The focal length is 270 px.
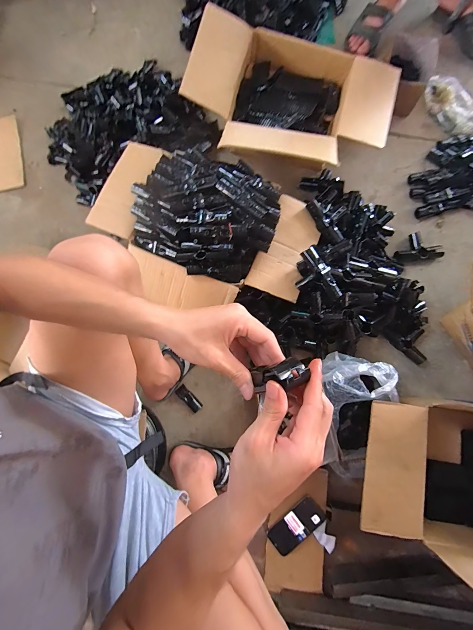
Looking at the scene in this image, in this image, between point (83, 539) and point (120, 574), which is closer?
point (83, 539)

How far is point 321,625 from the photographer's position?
61.6cm

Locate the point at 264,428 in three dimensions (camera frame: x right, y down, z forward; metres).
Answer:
(0.026, 0.106, 0.250)

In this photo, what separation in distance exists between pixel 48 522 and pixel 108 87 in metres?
1.13

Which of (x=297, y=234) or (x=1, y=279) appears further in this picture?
(x=297, y=234)

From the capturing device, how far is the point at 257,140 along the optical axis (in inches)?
27.18

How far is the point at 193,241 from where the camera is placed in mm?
623

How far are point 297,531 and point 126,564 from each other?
0.45 m

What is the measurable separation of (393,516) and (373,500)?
0.06 meters

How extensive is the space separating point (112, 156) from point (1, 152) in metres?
0.40

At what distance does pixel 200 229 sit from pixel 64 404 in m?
0.43

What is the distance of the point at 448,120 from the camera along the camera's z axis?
0.89m

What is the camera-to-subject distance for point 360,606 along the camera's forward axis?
634mm

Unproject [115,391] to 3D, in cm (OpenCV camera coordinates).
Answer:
(-22.3, 14.2, 49.5)

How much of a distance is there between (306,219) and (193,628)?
742 millimetres

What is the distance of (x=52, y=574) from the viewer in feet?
0.80

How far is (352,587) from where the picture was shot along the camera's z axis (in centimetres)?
64.1

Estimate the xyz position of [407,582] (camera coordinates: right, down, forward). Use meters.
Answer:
(0.408, 0.640, 0.639)

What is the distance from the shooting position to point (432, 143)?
879 millimetres

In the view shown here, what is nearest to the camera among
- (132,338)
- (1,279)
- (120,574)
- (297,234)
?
(1,279)

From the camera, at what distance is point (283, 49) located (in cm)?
76.7

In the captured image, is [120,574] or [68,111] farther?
[68,111]

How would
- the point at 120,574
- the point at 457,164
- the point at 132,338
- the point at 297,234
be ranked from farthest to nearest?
the point at 457,164 > the point at 297,234 > the point at 132,338 > the point at 120,574
